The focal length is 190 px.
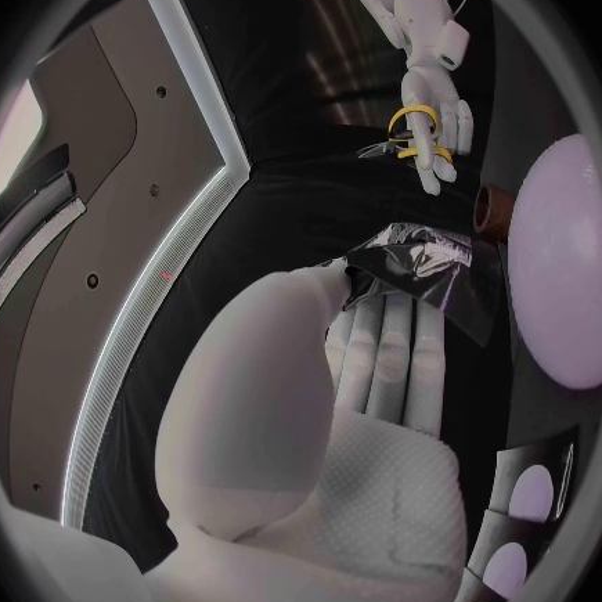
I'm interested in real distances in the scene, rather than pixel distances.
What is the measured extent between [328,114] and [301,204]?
0.552m

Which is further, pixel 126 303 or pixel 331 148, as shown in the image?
pixel 331 148

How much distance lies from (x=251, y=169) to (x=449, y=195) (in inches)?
62.09

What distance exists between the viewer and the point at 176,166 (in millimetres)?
1031

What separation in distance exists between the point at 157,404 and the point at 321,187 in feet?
4.773

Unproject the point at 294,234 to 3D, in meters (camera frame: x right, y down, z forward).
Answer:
(-0.038, -0.301, 1.031)

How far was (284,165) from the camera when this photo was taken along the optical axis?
55.71 inches

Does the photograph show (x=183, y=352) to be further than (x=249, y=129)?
No

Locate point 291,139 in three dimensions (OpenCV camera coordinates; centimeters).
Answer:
(-6.7, -100.3, 125.0)

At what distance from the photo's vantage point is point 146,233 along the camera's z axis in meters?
0.972

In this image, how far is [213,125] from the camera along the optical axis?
1128 mm

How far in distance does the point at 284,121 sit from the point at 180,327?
134.7cm

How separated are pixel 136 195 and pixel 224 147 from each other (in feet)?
2.499

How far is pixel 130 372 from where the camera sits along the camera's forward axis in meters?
0.941

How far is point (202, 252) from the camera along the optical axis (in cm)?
126.6

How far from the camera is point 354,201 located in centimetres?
100.6

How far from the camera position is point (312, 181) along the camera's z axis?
4.034 ft

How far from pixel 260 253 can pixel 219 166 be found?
2.812 ft

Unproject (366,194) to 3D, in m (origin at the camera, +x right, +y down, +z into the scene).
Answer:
(0.385, -0.506, 1.008)

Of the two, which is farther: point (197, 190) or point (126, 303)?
point (197, 190)

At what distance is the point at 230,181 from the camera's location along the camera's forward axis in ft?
4.717
